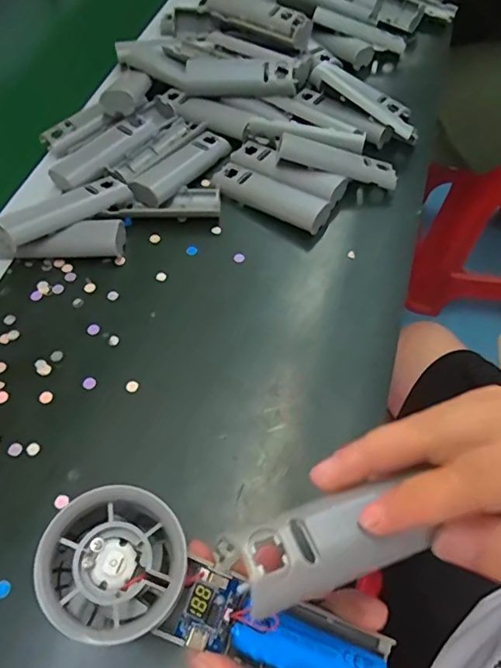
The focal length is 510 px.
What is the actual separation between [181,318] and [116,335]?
1.87 inches

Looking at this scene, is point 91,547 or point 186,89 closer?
point 91,547

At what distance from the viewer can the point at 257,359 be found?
35.9 cm

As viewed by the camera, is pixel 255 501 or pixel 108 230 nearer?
pixel 255 501

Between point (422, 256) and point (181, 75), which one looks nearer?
point (181, 75)

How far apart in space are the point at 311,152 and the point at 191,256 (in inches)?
5.51

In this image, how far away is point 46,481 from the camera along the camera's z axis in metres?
0.307

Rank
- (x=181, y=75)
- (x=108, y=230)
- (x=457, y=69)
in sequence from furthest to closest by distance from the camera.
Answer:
(x=457, y=69) → (x=181, y=75) → (x=108, y=230)

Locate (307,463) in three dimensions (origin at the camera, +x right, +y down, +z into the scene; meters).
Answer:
(0.035, 0.079, 0.310)

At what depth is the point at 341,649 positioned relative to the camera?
0.697ft

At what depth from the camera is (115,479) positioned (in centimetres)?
31.0

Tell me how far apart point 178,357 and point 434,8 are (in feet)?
1.820

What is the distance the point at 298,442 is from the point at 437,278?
3.488 ft

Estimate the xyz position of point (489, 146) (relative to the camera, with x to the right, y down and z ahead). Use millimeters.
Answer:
(429, -336, 909)

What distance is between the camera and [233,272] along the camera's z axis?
0.400 m

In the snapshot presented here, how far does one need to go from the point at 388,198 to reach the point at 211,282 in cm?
17.8

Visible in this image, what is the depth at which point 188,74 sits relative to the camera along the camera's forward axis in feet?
1.655

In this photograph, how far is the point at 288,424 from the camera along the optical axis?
12.82 inches

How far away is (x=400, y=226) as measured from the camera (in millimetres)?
431

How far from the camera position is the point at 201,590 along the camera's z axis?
0.211m

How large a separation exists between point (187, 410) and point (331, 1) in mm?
511

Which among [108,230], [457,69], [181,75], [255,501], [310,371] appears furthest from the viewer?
[457,69]

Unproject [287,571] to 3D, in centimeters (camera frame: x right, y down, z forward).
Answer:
(1.3, 8.6, 18.5)
